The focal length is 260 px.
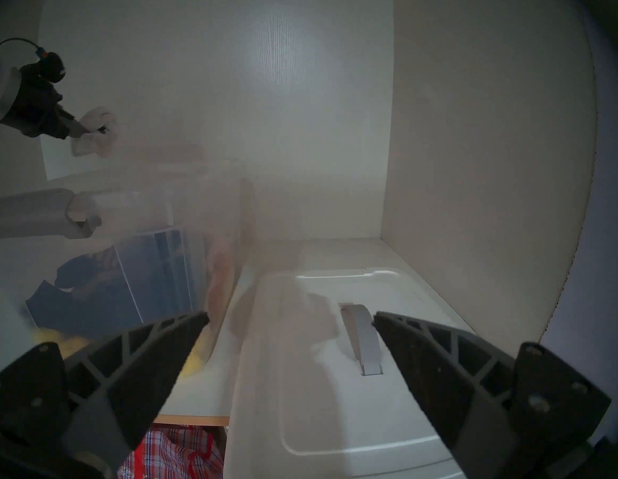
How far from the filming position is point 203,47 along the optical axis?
1.765 feet

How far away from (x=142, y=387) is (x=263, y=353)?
10.53 inches

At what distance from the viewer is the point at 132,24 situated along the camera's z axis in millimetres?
488

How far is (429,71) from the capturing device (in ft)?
1.498

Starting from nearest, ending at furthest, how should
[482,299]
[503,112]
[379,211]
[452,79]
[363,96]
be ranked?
[503,112]
[482,299]
[452,79]
[363,96]
[379,211]

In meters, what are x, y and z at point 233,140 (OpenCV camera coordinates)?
(-0.186, -0.250, 0.624)

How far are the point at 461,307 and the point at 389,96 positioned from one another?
0.519 m

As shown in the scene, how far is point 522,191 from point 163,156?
729mm

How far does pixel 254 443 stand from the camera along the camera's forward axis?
0.203 m

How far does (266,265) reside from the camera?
1.878 feet

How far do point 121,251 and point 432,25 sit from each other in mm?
605

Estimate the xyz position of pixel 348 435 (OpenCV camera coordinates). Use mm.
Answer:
(38, 179, 215)

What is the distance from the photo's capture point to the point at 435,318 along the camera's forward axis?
38.9 centimetres

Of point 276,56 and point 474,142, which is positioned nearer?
point 474,142

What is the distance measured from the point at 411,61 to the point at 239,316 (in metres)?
0.619

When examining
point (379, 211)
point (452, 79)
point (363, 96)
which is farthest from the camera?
point (379, 211)

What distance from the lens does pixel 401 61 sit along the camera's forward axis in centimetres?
56.0

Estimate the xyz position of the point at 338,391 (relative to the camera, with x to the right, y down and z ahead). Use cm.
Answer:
(3.3, 16.1, 26.3)

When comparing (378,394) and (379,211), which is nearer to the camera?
(378,394)

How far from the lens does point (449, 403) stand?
0.213ft

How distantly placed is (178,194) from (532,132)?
0.380 meters

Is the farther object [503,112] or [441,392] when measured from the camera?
[503,112]

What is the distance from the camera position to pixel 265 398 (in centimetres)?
25.1
